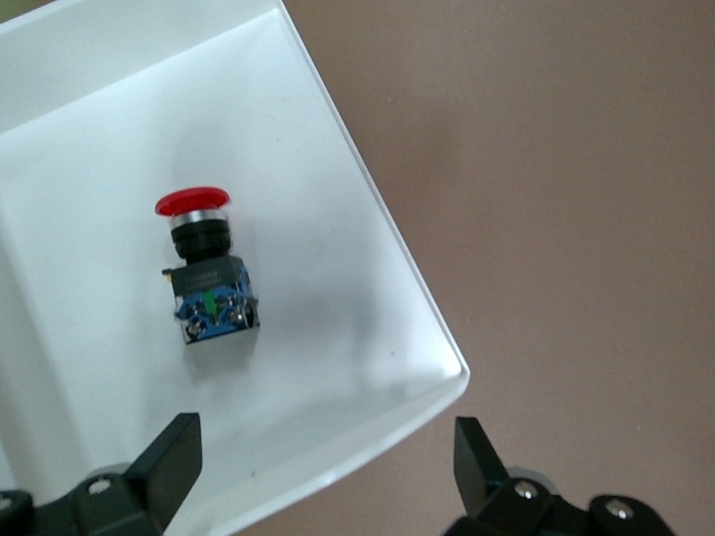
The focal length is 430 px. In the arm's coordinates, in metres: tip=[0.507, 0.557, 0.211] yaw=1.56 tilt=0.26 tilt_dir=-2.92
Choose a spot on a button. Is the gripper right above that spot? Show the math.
Button: at (201, 269)
Spot straight below the gripper: (348, 395)
Gap right in the picture ≈ -0.073 m
Gap up in the picture ≈ 0.068 m
Picture right, in the arm's axes = (cos(yaw), sin(yaw)) = (cos(1.56), sin(1.56)) = (0.011, 1.000)
Picture up, in the arm's axes = (-sin(yaw), cos(yaw)) = (-1.000, 0.011)
Move = gap right · picture right + gap up · picture up = -0.073 · (0.011, 1.000) + 0.068 · (-1.000, 0.011) = (-0.069, -0.072) m
New position = tip + move = (0.507, 0.557) + (-0.069, -0.072) = (0.438, 0.485) m
Length of the move = √((-0.069)² + (-0.072)²) = 0.100 m
Lined up (within 0.02 m)? 0.100 ≥ 0.02, so no
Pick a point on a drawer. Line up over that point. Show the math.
Drawer: at (91, 180)
Spot straight below the gripper: (348, 395)
Gap right in the picture ≈ -0.158 m
Gap up in the picture ≈ 0.130 m
Picture right, in the arm's axes = (cos(yaw), sin(yaw)) = (cos(1.56), sin(1.56)) = (0.011, 1.000)
Picture up, in the arm's axes = (-sin(yaw), cos(yaw)) = (-1.000, 0.011)
Move = gap right · picture right + gap up · picture up = -0.158 · (0.011, 1.000) + 0.130 · (-1.000, 0.011) = (-0.132, -0.157) m
New position = tip + move = (0.507, 0.557) + (-0.132, -0.157) = (0.375, 0.400) m
Length of the move = √((-0.132)² + (-0.157)²) = 0.205 m
Lined up already (within 0.02 m)? 0.205 ≥ 0.02, so no
